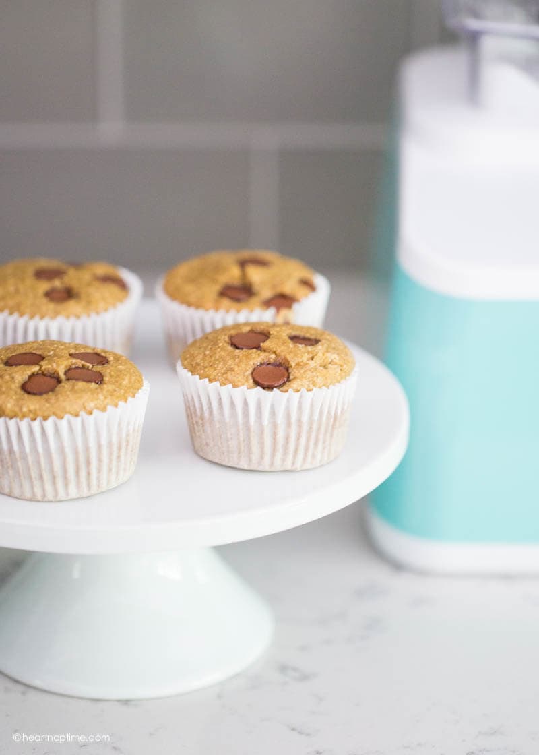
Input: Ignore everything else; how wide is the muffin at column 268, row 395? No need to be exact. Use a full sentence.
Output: The physical width of the muffin at column 268, row 395 comes out to 67 millimetres.
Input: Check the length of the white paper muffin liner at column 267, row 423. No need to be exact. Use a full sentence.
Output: From one end to the other, the white paper muffin liner at column 267, row 423 is roughly 63 millimetres.
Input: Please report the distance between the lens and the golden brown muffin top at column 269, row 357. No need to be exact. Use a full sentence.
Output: The camera sees the golden brown muffin top at column 269, row 357 at a depth of 665 millimetres.
